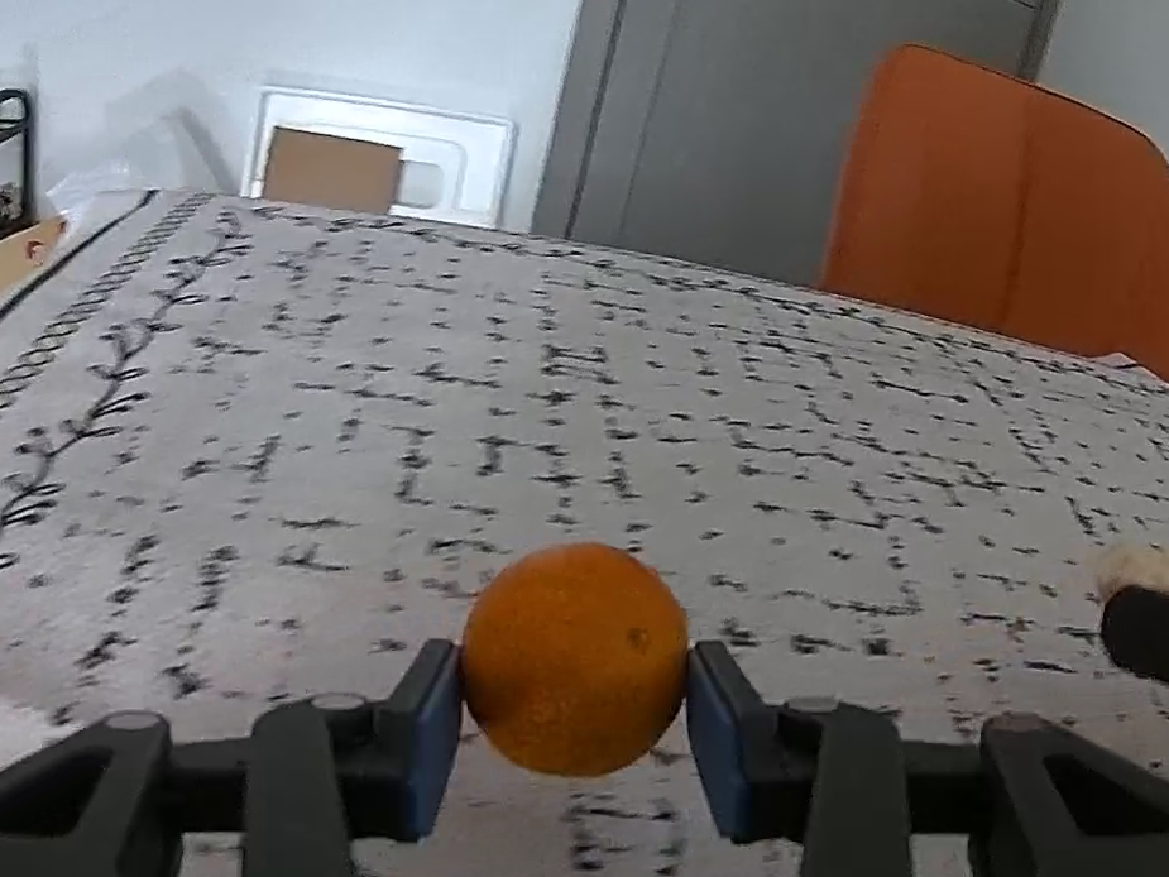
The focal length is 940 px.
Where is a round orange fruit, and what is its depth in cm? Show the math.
Location: (578, 636)
Opposite edges: (574, 545), (574, 776)
Size in pixels = 776 - 545 = 231 px
True size ~ 3.7 cm
Depth = focal length * true size / size in pixels = 940 * 3.7 / 231 = 15.1 cm
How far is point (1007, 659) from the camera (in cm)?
25.9
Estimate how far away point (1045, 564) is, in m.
0.309
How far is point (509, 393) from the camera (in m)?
0.334
